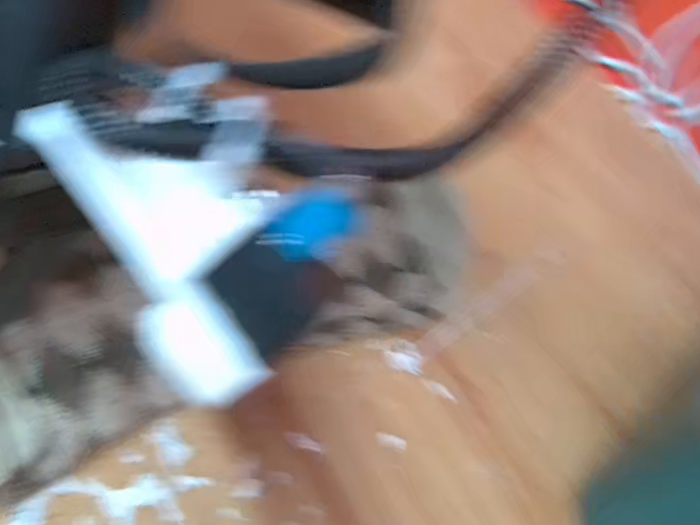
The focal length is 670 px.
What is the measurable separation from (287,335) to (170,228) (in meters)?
0.039

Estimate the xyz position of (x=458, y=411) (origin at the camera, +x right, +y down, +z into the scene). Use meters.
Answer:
(0.047, 0.066, 0.355)

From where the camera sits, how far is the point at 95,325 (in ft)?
0.905

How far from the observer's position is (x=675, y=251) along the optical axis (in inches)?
20.78

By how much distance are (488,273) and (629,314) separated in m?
0.097

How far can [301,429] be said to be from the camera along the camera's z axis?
303 mm

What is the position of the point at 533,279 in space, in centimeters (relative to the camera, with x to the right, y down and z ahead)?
(9.9, 0.8, 43.9)

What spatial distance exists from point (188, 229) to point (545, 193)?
14.43 inches

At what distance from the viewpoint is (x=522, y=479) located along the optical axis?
13.84 inches

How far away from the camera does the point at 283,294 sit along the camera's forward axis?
0.175 meters

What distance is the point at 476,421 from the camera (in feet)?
1.172

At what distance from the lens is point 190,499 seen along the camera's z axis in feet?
0.854

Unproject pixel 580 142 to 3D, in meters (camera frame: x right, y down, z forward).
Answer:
(0.159, -0.085, 0.556)

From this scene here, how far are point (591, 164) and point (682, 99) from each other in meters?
0.141

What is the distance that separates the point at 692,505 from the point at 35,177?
0.885 ft

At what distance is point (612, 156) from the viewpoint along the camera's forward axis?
0.565 meters

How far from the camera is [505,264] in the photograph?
435 mm
